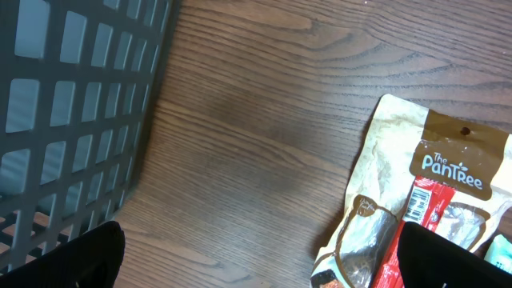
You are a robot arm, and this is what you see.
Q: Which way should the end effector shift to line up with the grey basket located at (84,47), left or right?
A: left
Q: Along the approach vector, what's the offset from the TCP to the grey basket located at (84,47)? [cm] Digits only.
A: 7.7
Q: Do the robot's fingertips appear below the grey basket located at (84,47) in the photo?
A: yes
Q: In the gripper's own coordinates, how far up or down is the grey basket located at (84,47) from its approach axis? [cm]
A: 5.8 up
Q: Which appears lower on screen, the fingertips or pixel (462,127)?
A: the fingertips
